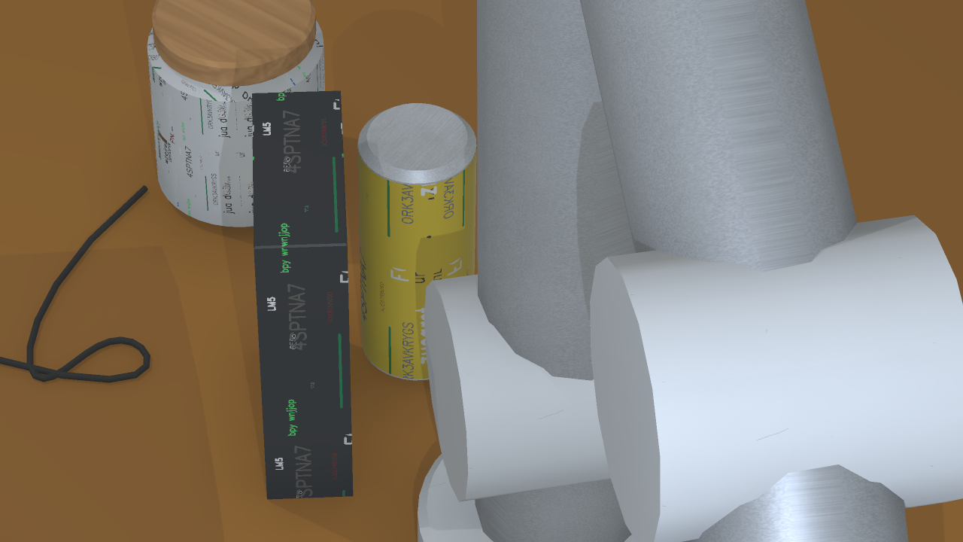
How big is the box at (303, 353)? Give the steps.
Actual size ~ 18.6 cm
Opposite edges: (296, 91), (307, 498)
Size in the image = sqrt((307 - 296)**2 + (498 - 91)**2) = 407 px
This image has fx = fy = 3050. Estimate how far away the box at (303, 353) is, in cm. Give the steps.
Distance from the camera = focal length * actual size / size in the image = 3050 * 18.6 / 407 = 139.4 cm
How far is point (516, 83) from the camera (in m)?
1.145
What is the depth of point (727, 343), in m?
0.926
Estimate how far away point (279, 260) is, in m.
1.278
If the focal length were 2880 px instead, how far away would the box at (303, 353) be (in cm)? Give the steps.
Distance from the camera = focal length * actual size / size in the image = 2880 * 18.6 / 407 = 131.6 cm
